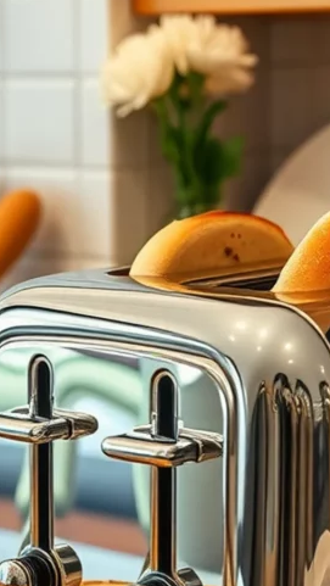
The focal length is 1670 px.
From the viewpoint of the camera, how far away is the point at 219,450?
901 millimetres

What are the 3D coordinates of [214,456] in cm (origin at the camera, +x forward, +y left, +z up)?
(90, -3, -9)

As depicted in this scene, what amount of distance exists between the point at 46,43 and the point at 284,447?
31.6 inches

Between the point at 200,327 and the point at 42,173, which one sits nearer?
the point at 200,327

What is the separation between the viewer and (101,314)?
0.96 metres

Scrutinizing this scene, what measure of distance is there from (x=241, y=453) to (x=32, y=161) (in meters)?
0.79

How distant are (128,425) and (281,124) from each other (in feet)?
2.67

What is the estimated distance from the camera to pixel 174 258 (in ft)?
3.39

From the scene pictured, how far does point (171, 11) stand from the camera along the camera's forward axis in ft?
5.03

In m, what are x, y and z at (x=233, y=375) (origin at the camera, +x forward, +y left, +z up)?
(0.89, -0.04, -0.04)

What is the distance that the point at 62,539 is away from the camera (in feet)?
3.28

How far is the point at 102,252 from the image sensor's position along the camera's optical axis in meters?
1.58

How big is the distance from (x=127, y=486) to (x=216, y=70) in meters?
0.62

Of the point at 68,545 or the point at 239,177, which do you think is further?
the point at 239,177

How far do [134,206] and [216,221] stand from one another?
0.52 m

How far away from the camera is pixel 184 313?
918mm

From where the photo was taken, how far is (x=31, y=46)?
1614mm

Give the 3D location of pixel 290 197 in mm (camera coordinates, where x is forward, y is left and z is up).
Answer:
(1627, -122, 92)

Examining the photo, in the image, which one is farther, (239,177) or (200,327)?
(239,177)

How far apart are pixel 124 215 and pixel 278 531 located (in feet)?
2.38

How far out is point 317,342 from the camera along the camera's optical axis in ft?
2.92
